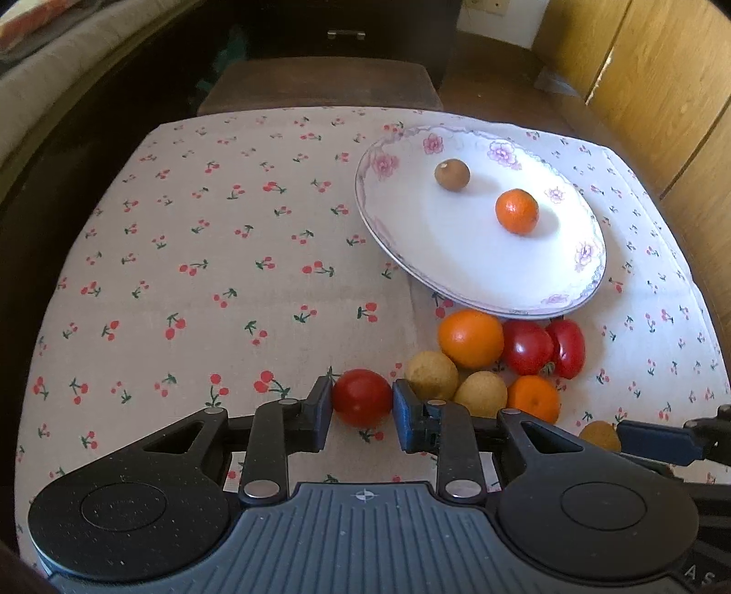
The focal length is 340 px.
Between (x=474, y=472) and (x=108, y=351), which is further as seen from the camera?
(x=108, y=351)

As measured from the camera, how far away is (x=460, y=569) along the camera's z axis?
40 mm

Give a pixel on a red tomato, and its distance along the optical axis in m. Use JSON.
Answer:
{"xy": [362, 398], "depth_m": 0.142}

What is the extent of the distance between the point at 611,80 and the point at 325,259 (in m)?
1.024

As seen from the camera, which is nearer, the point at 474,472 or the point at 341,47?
the point at 474,472

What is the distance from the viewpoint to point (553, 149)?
12.24 inches

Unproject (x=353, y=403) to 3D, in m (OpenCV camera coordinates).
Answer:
(-0.004, 0.040, 0.142)

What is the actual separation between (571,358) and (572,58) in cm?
116.2

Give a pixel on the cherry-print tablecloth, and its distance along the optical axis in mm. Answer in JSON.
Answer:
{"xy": [206, 256], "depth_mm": 204}

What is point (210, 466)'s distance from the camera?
71 millimetres

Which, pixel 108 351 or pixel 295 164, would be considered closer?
pixel 108 351

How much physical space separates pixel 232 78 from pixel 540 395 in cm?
46.1

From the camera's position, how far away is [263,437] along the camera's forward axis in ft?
0.264

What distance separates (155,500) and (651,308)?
0.334m

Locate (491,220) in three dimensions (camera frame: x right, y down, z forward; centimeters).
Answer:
(9.4, -6.6, 23.6)

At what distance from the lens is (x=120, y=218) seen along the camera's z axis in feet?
0.702

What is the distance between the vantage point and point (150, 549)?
0.038m

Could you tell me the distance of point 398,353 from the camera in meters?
0.186

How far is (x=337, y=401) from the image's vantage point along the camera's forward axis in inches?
5.72
